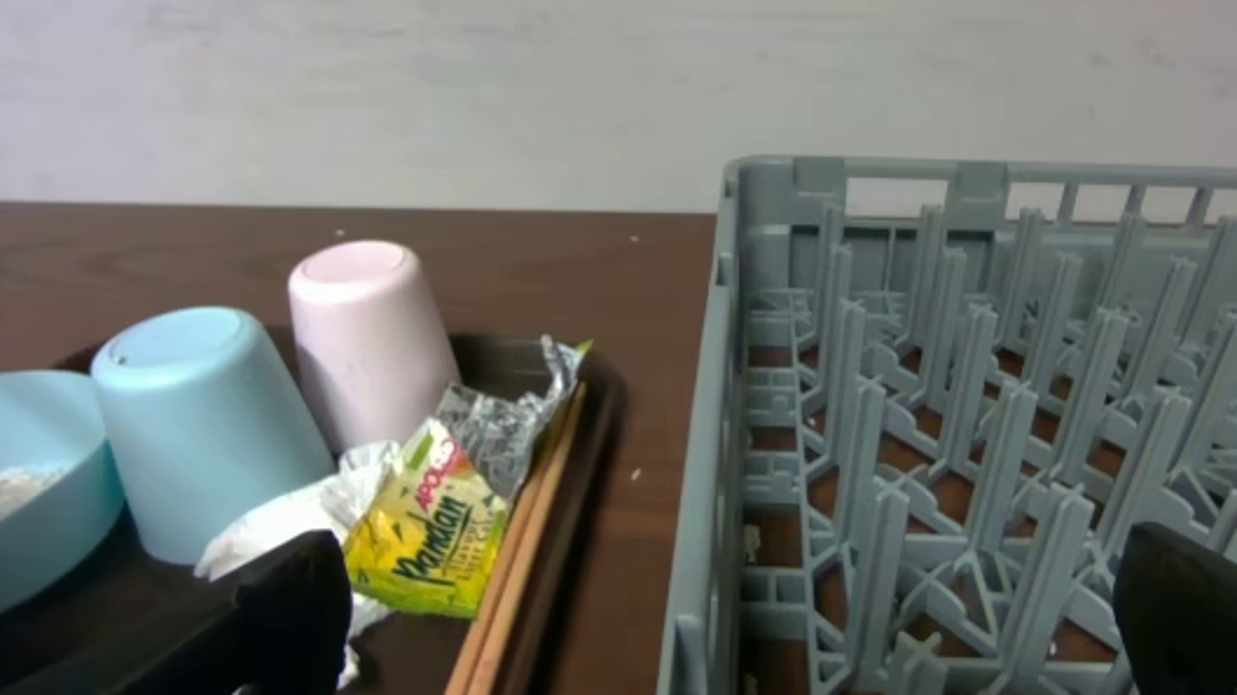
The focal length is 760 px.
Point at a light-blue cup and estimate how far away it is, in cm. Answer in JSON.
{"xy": [216, 443], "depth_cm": 28.2}
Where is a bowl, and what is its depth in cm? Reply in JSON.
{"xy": [50, 530], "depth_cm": 27.4}
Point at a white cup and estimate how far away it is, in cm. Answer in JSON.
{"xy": [377, 368], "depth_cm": 33.6}
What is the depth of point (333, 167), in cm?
60.1
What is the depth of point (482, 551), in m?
0.301
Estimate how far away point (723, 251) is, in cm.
32.9
